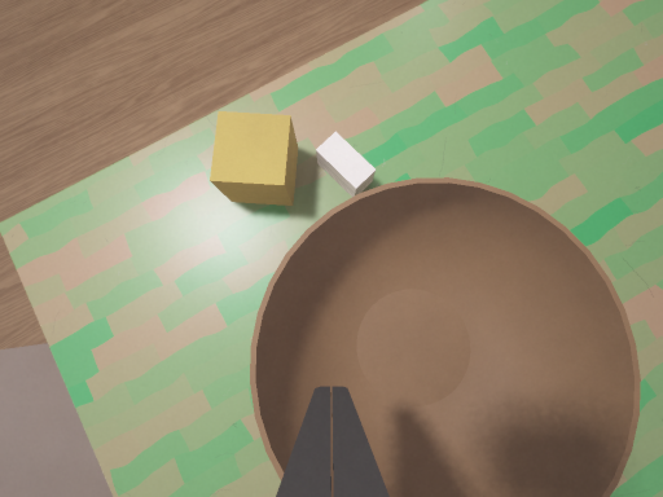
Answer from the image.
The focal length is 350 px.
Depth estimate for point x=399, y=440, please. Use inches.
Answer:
Approximately 9.1 in.
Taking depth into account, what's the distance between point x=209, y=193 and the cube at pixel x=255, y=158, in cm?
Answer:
Approximately 6.7 cm.
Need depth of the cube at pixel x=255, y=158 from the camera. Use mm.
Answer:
Approximately 224 mm.
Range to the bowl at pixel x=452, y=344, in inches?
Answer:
Approximately 9.7 in.
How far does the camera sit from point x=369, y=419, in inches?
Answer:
Approximately 9.3 in.
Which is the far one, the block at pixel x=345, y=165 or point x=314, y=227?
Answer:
The block at pixel x=345, y=165.
